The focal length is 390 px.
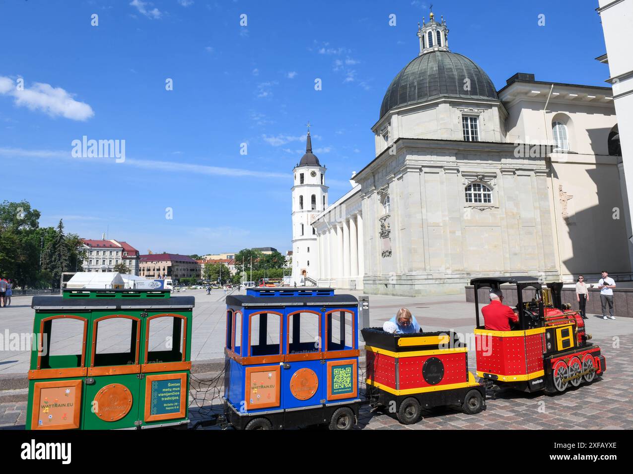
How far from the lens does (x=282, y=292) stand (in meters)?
5.66

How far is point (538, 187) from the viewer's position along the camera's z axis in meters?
35.2

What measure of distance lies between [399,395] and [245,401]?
2288mm

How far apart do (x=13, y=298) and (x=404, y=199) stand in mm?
45343

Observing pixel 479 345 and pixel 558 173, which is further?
pixel 558 173

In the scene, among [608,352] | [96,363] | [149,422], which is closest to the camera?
[149,422]

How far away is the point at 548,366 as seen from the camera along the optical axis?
22.6 feet

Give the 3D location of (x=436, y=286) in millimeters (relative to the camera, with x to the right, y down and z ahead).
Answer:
(9712, 4051, 31350)

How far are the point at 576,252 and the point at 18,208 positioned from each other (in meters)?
92.4

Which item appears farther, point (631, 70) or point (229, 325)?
point (631, 70)

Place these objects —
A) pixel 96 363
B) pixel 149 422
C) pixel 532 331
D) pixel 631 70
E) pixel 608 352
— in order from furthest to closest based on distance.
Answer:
pixel 631 70
pixel 608 352
pixel 532 331
pixel 96 363
pixel 149 422

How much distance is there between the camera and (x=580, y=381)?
7.32 meters

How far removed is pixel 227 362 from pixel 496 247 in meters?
32.8

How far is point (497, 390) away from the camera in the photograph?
7.58 m

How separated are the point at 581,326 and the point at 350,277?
4747 cm

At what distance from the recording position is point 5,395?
7041 mm

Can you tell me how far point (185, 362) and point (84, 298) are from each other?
56.4 inches

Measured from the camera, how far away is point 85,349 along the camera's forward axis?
4.58 meters

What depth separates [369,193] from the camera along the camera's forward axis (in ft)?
137

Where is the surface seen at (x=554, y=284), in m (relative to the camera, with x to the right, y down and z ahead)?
(4.98, 0.99, 8.08)

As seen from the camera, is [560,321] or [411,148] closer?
[560,321]

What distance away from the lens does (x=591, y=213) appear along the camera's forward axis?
36.4 m
